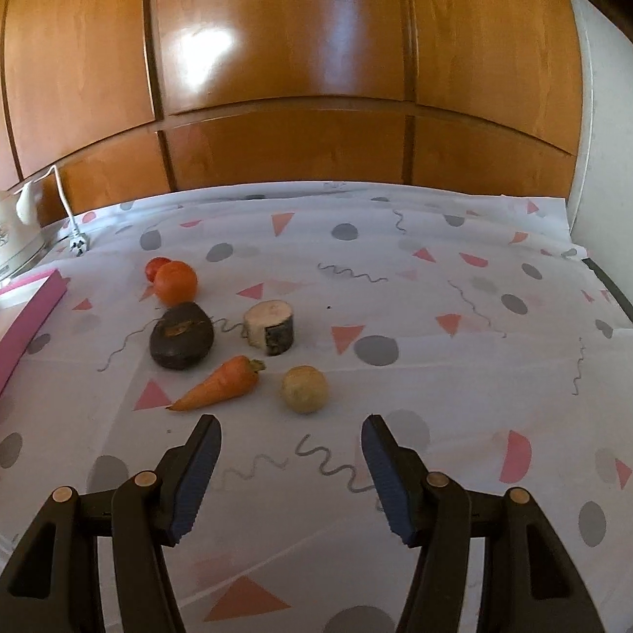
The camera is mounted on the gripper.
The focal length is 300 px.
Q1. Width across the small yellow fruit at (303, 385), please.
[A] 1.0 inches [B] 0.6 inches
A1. [A]

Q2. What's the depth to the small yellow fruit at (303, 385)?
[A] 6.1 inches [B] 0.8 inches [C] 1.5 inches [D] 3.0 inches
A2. [A]

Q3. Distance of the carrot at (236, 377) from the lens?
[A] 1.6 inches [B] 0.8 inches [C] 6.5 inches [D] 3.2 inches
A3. [C]

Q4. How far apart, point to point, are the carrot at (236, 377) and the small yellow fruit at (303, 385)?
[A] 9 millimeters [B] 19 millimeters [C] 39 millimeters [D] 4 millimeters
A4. [C]

